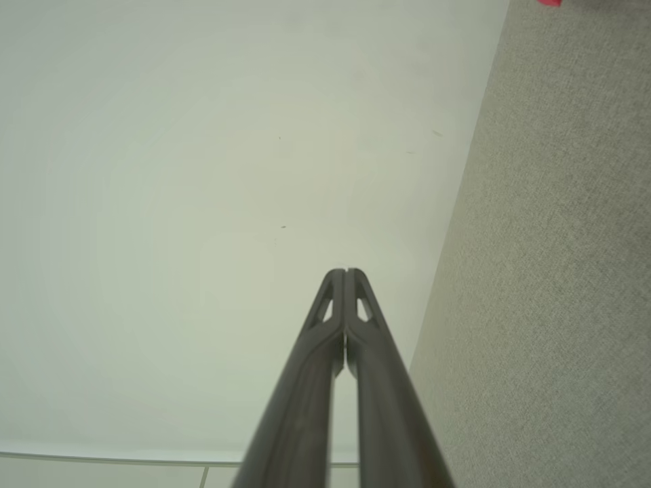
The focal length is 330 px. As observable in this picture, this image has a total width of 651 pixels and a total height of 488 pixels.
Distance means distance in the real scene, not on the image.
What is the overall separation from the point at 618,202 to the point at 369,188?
398mm

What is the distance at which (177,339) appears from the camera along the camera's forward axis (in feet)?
2.298

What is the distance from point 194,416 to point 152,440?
0.160 metres

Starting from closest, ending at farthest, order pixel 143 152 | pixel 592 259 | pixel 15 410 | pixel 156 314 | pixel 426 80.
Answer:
pixel 592 259
pixel 426 80
pixel 143 152
pixel 156 314
pixel 15 410

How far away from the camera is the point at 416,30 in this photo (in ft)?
1.350

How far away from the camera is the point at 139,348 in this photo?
2.346 ft

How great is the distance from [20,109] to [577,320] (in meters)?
0.681

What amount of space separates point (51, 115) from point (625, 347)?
2.179 ft

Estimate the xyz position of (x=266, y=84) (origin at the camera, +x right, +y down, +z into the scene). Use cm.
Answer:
(-7.9, -21.9, 46.4)

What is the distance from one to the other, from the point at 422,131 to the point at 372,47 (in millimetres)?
133

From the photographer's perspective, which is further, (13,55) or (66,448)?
(66,448)

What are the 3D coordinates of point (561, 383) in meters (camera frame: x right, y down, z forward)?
(0.134, 0.080, 0.176)

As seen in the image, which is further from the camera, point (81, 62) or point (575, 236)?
point (81, 62)

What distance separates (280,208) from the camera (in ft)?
1.816

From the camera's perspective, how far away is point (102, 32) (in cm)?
43.4

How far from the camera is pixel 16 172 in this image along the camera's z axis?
0.530 m

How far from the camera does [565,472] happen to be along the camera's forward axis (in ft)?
0.552

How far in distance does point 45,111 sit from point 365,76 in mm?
446

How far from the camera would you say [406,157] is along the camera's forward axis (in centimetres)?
50.3

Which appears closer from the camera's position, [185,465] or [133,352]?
[133,352]

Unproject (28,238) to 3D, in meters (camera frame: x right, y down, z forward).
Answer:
(-0.497, -0.010, 0.588)

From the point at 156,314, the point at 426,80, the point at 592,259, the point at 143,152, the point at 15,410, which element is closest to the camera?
the point at 592,259

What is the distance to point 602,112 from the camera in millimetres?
158
